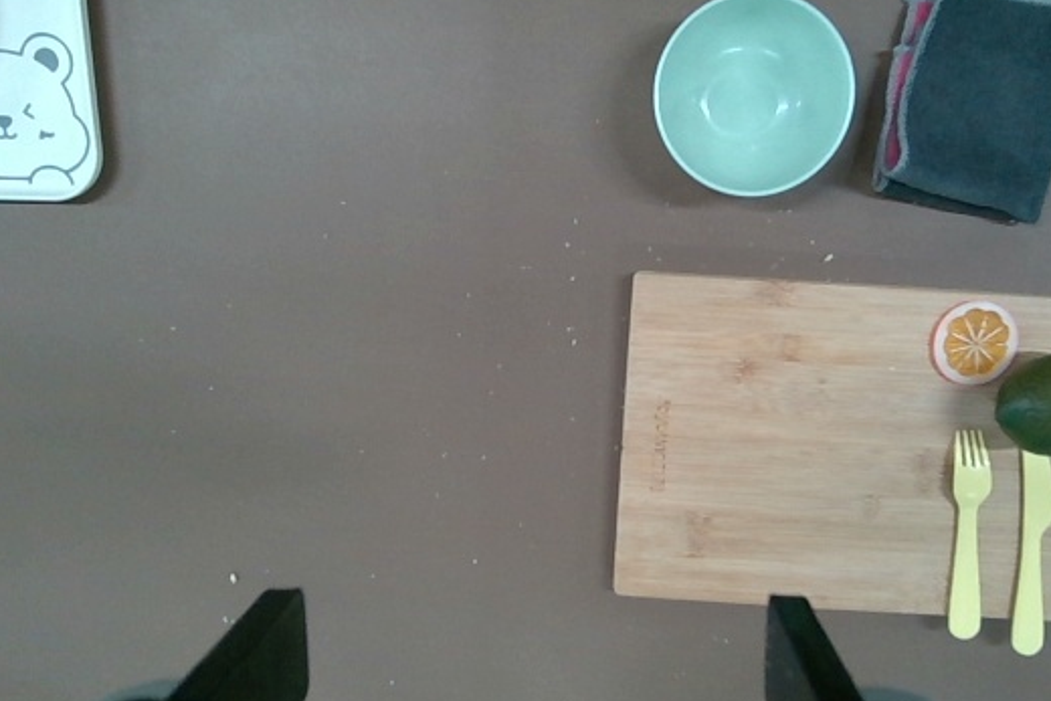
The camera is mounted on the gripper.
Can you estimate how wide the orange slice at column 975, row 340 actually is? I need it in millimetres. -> 56 mm
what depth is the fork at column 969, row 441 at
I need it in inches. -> 21.1 in
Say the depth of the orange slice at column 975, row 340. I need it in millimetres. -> 522 mm
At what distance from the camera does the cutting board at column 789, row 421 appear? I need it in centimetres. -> 54.1 cm
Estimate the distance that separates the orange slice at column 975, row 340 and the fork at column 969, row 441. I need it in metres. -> 0.071 m
